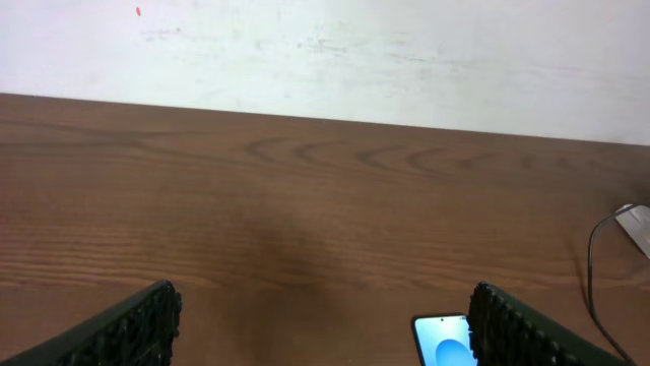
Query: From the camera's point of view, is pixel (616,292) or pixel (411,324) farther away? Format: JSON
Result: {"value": "pixel (616,292)"}
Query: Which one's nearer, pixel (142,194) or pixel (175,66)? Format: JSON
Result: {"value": "pixel (142,194)"}
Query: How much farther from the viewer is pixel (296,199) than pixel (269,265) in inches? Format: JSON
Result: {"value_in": 3.2}
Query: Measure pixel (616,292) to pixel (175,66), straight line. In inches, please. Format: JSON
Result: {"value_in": 30.1}
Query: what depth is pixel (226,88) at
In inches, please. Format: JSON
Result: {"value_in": 23.2}
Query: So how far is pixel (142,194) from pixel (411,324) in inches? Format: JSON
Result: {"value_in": 15.8}
